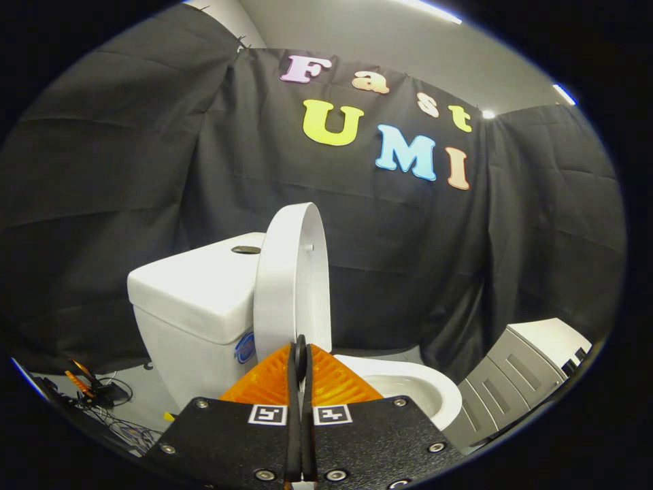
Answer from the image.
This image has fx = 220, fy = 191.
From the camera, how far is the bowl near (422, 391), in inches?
It's 14.5 inches away.

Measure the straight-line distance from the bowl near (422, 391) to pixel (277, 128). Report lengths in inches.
I get 49.9 inches.

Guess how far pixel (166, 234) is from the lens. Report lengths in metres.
I'd say 0.761 metres.

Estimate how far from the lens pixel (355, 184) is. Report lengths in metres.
Somewhere near 0.998 metres.

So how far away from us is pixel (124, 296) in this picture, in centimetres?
Its depth is about 56.8 centimetres.

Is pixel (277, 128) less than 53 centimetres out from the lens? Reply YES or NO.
NO

